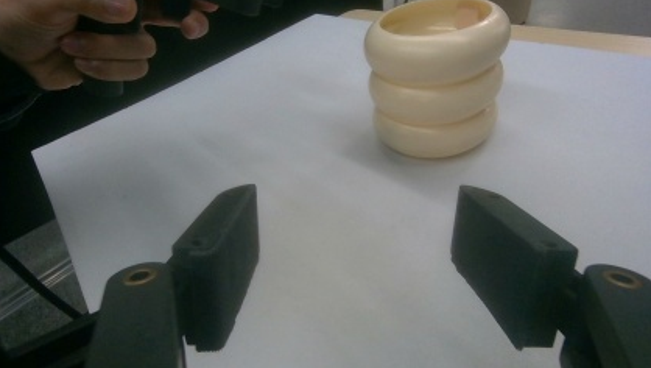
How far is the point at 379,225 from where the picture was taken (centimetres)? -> 24.4 cm
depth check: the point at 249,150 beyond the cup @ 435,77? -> yes
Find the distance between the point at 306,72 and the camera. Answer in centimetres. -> 44.9 cm
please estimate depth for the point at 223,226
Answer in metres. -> 0.080 m
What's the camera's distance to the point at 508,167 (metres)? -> 0.261 m
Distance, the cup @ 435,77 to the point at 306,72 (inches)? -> 9.9 in
